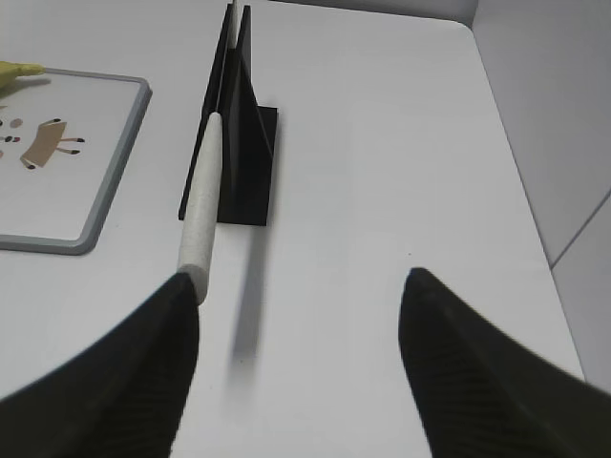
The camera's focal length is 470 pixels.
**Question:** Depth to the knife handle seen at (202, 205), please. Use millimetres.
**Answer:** about 273 mm

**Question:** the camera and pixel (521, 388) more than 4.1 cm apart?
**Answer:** yes

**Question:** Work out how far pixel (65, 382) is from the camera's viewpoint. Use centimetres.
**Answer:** about 7.3 cm

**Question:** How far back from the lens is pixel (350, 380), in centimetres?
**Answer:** about 34.1 cm

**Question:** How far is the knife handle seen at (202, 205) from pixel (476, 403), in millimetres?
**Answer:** about 217 mm

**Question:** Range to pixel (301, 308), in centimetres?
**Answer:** about 37.1 cm

